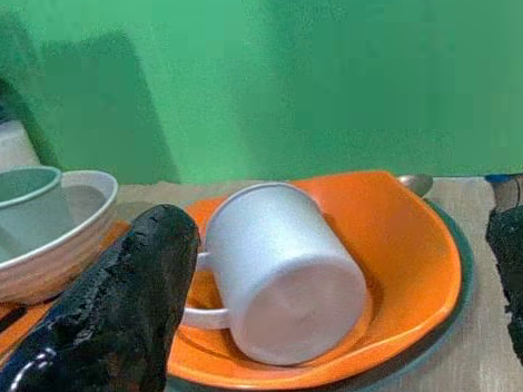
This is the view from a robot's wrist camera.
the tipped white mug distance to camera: 23 centimeters
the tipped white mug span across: 11 centimeters
